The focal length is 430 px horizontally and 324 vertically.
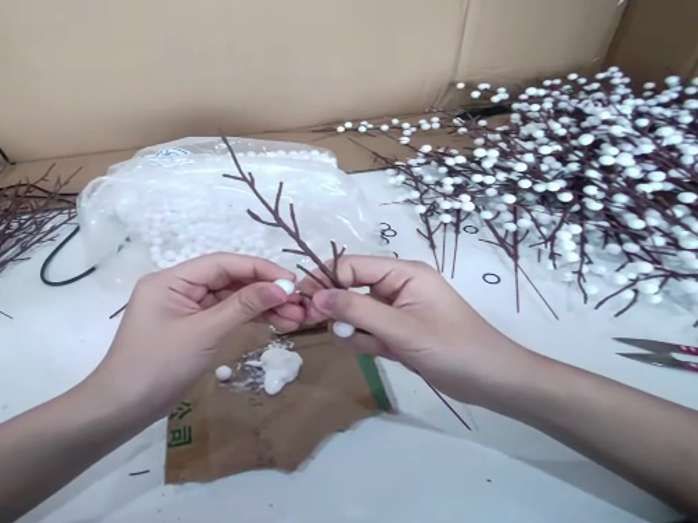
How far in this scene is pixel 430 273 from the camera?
0.261 m

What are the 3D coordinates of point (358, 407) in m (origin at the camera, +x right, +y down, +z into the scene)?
(0.002, 0.117, 0.329)

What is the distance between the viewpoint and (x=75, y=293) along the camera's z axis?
0.390 m

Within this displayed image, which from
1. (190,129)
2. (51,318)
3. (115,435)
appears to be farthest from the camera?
(190,129)

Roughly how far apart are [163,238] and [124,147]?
0.282 meters

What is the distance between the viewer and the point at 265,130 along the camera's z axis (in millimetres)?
631

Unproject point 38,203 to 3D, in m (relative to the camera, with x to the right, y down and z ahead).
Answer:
(-0.374, -0.083, 0.470)

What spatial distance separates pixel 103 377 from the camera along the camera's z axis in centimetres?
22.3

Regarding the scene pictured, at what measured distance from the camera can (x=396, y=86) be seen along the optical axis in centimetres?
60.2

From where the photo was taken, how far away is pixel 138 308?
0.232 m

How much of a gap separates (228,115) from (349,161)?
0.706 ft

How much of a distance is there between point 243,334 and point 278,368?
0.129 ft

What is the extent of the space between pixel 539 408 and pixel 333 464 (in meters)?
0.128

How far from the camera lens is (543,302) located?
398mm

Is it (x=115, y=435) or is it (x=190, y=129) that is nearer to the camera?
(x=115, y=435)

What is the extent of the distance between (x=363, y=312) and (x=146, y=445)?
0.639ft

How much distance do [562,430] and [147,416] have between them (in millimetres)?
197

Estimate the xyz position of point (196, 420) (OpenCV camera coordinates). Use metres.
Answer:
(-0.101, 0.131, 0.318)

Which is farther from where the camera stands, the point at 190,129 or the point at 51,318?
the point at 190,129

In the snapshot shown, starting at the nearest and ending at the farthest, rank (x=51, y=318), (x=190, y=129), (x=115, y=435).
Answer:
(x=115, y=435) < (x=51, y=318) < (x=190, y=129)

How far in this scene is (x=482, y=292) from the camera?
16.04 inches

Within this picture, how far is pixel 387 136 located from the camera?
588 millimetres
